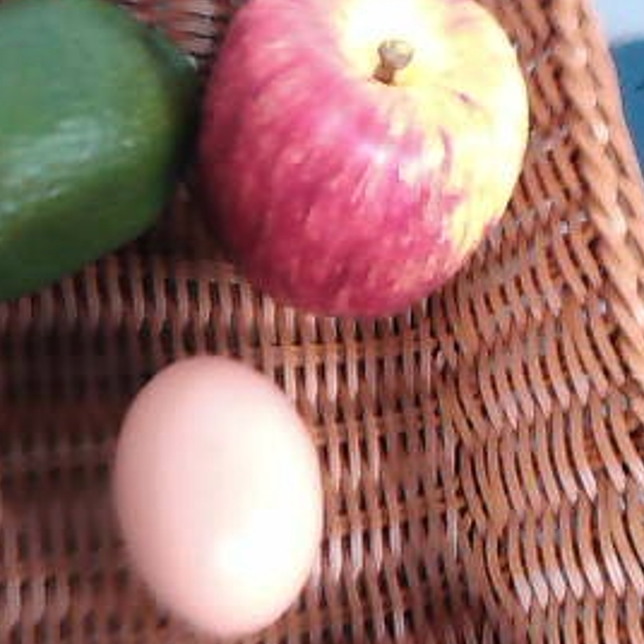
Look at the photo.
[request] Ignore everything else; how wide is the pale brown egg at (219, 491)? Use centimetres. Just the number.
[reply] 4.4
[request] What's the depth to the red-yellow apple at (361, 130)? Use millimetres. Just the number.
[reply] 214
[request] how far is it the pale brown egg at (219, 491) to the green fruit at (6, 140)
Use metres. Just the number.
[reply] 0.079
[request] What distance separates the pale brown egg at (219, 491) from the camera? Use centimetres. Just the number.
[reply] 22.1
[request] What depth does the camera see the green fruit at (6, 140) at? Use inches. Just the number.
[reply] 8.3
